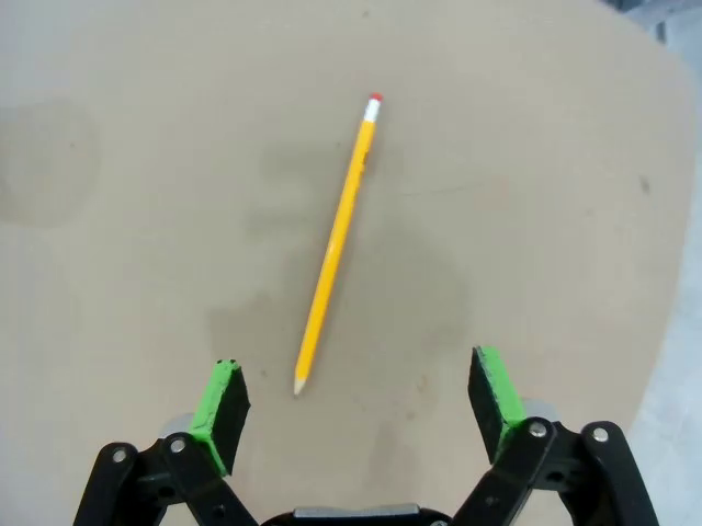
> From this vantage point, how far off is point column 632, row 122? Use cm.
23.1
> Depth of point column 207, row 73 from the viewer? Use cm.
19.7
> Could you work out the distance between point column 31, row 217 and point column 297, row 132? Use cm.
18.2
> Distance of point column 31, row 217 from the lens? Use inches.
7.7
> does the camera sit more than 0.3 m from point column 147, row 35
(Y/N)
N
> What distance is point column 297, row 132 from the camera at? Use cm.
20.9
